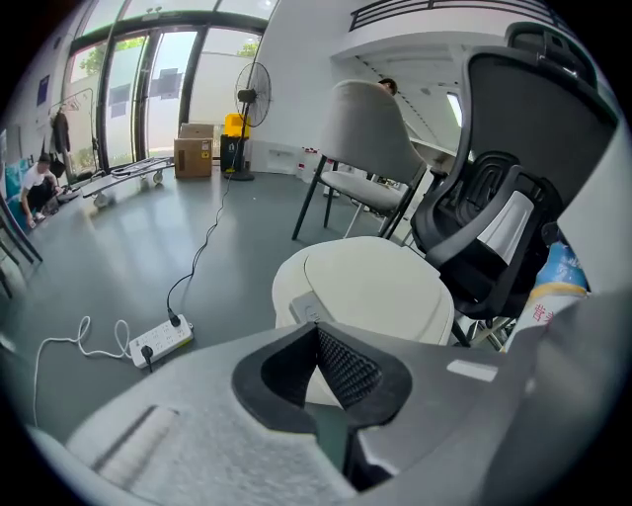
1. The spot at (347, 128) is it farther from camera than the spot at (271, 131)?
No.
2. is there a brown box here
Yes.
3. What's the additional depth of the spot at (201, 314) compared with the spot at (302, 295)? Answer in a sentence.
My estimate is 28.6 centimetres.
